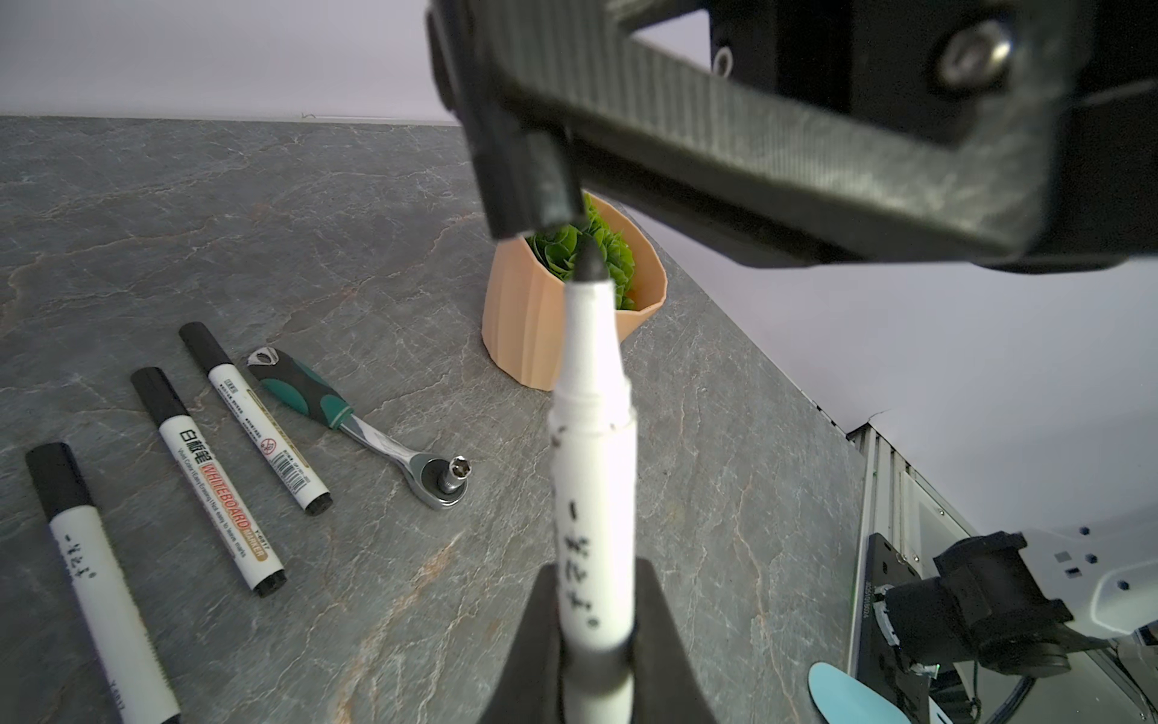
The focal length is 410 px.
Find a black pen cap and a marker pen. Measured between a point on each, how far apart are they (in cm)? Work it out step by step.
Black pen cap: at (154, 390), depth: about 22.2 cm
Marker pen: at (247, 544), depth: about 20.4 cm
Difference in the image plane: about 9.7 cm
Depth difference = 22.2 - 20.4 = 1.8 cm
Total distance = sqrt(difference in the image plane^2 + depth difference^2) = sqrt(9.7^2 + 1.8^2) = 9.9 cm
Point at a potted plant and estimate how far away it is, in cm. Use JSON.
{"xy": [532, 262], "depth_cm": 26.6}
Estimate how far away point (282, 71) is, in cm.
39.5
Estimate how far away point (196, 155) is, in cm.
33.2
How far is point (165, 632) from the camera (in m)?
0.18
